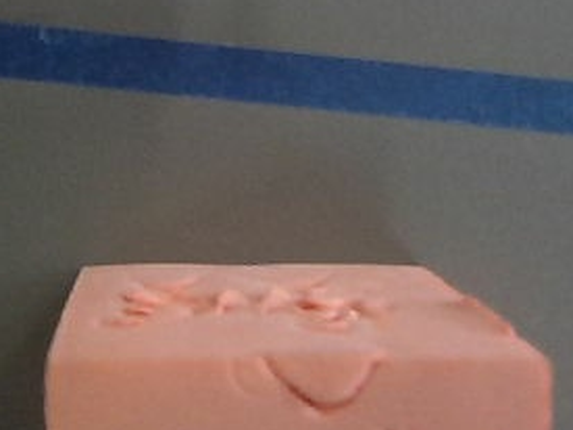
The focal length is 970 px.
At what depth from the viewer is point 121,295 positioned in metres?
0.153

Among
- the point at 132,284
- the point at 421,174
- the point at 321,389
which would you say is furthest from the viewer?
the point at 421,174

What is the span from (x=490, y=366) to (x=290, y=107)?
0.069m

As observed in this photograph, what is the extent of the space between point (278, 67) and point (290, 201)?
0.025 metres

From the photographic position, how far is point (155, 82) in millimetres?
173

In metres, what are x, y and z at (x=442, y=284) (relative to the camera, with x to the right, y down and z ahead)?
(0.026, 0.012, 0.168)

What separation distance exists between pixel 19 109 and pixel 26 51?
0.035ft

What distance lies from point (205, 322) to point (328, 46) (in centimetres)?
6.4

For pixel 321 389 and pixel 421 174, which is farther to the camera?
pixel 421 174

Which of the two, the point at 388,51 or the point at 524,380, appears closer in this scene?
the point at 524,380

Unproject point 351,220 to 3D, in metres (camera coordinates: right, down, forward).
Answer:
(0.012, 0.001, 0.182)

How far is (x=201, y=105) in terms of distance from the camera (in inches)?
6.89

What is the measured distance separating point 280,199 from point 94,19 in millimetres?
47

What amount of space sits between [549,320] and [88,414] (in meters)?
0.102

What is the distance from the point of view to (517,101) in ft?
0.601

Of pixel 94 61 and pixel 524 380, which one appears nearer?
pixel 524 380

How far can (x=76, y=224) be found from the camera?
175 millimetres

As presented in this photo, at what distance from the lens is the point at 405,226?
184mm

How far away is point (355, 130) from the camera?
0.180 m

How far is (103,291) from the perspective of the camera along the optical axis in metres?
0.157

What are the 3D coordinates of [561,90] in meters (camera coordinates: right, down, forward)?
(0.051, -0.023, 0.184)

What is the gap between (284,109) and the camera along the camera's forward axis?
17.7cm

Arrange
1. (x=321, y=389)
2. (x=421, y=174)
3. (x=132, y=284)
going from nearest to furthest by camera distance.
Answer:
(x=321, y=389) < (x=132, y=284) < (x=421, y=174)
